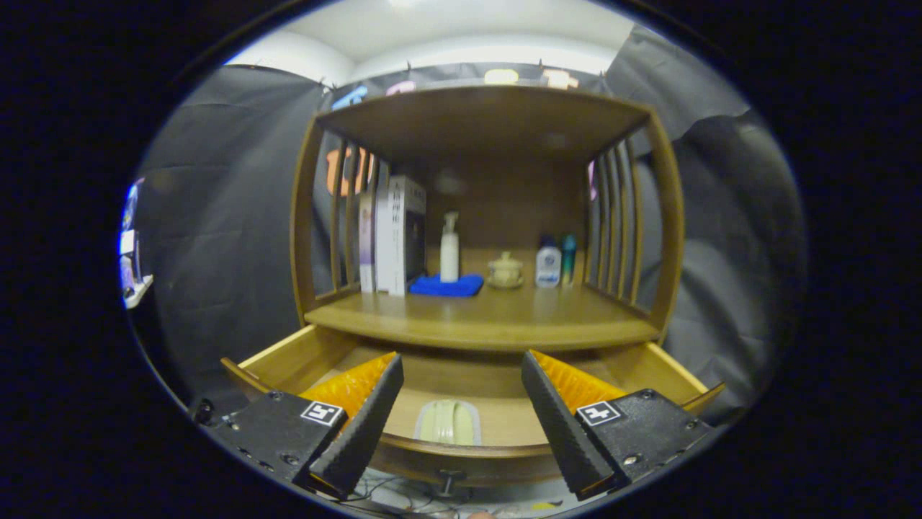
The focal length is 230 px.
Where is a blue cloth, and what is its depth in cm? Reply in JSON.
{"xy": [427, 285], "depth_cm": 46.7}
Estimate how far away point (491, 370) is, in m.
0.347
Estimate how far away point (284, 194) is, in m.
0.849
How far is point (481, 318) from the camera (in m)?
0.328
